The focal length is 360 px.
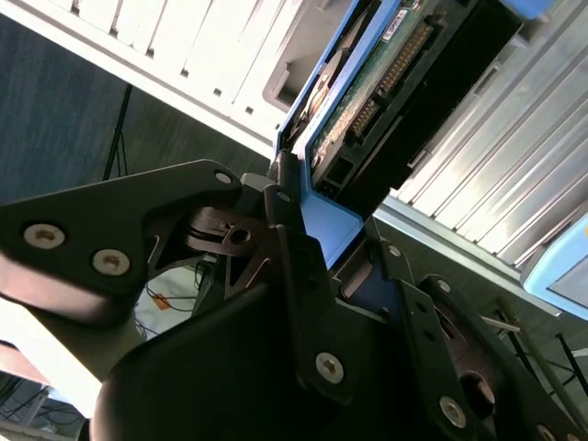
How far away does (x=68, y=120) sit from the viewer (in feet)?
4.058

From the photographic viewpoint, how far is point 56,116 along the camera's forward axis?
1228mm

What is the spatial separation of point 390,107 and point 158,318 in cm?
163.6

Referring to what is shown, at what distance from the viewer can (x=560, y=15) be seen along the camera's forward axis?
36.3 cm

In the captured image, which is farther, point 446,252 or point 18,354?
point 446,252

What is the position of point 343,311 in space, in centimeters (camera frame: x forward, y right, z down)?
(8.9, 1.2, 2.3)

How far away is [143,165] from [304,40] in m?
1.100

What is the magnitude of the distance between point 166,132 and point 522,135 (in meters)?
1.107

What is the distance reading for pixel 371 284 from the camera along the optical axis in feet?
0.381

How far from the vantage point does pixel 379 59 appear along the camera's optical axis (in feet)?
0.402

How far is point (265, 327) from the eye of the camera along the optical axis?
7.4 centimetres

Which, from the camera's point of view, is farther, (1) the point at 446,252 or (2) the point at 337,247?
(1) the point at 446,252

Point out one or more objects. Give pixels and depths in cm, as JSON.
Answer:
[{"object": "disk", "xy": [386, 84], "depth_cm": 11.4}]

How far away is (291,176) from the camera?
0.139 meters

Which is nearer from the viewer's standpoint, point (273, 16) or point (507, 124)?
point (273, 16)

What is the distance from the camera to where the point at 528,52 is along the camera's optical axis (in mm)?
381

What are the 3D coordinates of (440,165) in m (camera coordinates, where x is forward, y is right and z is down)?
(0.448, 0.182, -0.065)

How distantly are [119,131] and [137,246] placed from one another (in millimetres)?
1193
